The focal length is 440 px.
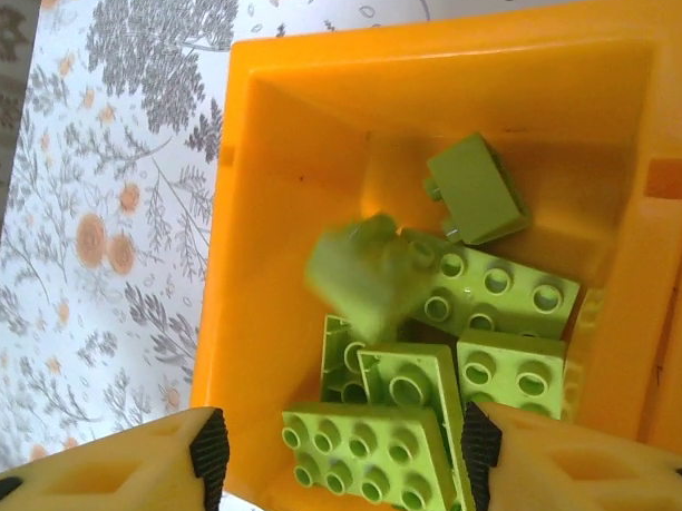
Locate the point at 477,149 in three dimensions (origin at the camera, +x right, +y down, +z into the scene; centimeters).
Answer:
(4.5, -3.5, 14.3)

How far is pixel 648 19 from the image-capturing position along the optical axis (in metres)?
0.08

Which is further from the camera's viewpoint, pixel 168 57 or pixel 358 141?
pixel 168 57

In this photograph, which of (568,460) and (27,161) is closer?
(568,460)

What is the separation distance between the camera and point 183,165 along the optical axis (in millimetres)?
264

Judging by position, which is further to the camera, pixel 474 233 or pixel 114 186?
pixel 114 186

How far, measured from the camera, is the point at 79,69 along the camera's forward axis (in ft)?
1.08

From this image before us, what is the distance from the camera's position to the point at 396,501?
0.14 meters

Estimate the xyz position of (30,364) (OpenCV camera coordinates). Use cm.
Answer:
(-26.5, 9.3, 36.6)

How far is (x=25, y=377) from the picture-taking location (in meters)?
0.37

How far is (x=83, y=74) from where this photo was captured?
0.33m

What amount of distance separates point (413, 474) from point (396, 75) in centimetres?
12.2

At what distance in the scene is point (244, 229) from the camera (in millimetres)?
138

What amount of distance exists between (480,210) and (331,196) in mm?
61

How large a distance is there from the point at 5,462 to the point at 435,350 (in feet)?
1.48

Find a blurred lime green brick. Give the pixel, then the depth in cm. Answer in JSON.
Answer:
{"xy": [364, 276], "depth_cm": 14.5}

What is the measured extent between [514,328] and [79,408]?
0.33 meters

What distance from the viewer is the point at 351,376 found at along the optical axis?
17.0cm
